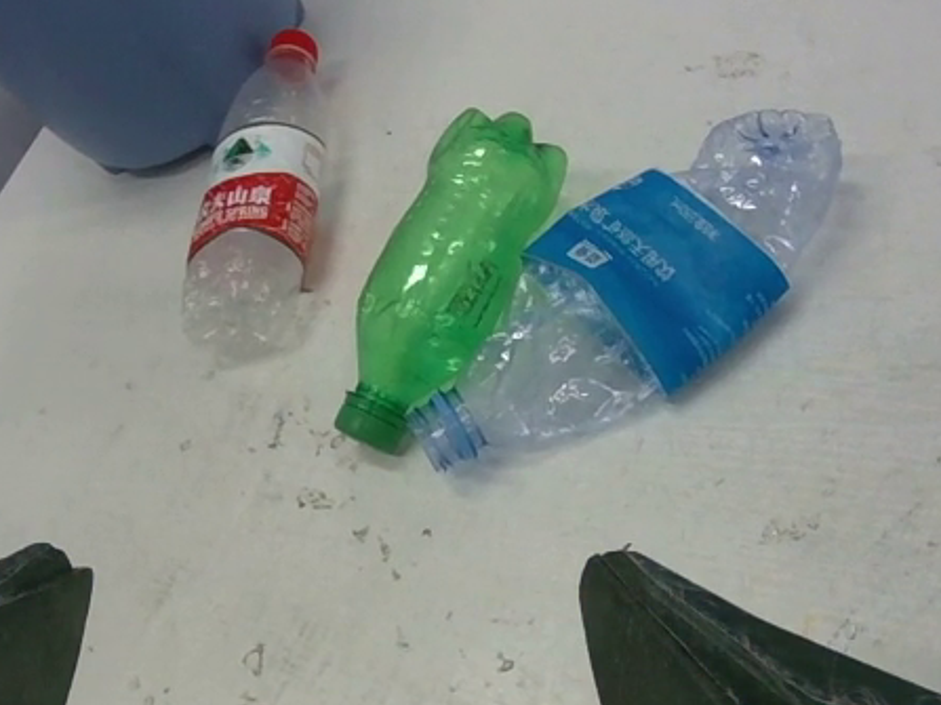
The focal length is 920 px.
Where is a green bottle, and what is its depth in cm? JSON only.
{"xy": [453, 266], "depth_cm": 39.6}
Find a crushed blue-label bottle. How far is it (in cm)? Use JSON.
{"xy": [643, 276], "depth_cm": 36.0}
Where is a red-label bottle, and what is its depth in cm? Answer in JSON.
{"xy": [253, 213], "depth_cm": 48.9}
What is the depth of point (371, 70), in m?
0.59
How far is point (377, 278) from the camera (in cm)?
41.3
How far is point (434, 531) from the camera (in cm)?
39.2
